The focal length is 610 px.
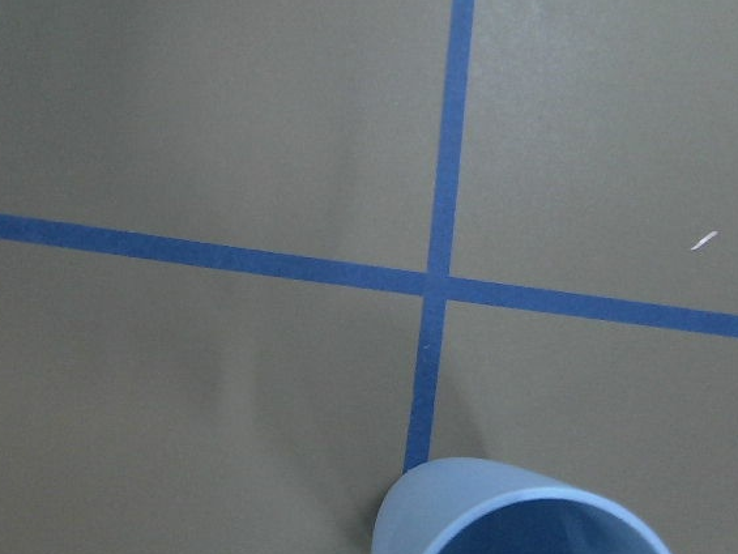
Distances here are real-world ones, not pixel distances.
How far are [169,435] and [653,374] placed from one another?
0.208 metres

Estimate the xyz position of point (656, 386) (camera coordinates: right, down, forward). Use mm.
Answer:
(126, 48, 267)

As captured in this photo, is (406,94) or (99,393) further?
(406,94)

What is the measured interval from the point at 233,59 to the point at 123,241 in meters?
0.089

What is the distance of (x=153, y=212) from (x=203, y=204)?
0.020 meters

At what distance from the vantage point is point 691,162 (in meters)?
0.280

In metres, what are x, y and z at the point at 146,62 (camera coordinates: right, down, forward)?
(-0.093, -0.090, 0.254)

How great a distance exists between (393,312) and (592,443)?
10.2cm

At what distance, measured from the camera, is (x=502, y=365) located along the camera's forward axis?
10.23 inches

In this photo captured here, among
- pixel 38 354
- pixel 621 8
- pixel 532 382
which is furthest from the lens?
pixel 621 8

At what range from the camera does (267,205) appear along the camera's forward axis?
0.254 metres

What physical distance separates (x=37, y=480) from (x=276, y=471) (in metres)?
0.093

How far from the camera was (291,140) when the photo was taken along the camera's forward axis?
25.9cm

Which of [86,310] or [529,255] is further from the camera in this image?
[529,255]

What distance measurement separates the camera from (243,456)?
0.797 feet

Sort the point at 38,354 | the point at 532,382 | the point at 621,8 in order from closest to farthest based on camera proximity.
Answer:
the point at 38,354
the point at 532,382
the point at 621,8

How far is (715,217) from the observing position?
27.9 centimetres

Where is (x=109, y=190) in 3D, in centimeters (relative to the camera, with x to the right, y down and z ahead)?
(-10.6, -3.5, 24.7)

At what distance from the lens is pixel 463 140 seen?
268mm

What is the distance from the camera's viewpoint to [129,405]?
240mm

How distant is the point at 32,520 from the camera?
231mm

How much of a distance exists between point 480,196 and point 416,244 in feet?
0.117
